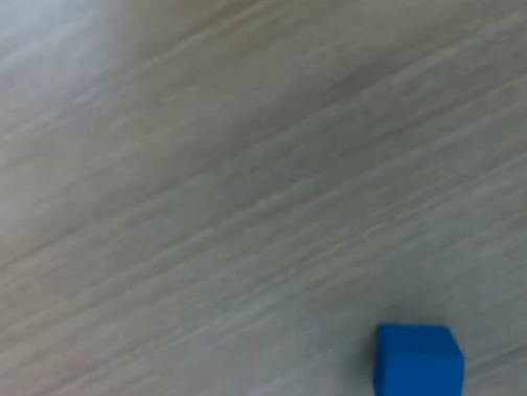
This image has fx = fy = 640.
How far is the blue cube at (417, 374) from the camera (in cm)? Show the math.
Real size ≈ 3.0 cm
Endpoints: (374, 373), (463, 377)
Apparent size = sqrt((463 - 374)^2 + (377 - 373)^2) = 89 px
Depth = focal length * real size / apparent size = 640 * 3.0 / 89 = 21.6 cm
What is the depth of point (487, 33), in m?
0.199
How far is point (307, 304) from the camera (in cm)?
22.2
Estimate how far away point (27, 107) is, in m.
0.201
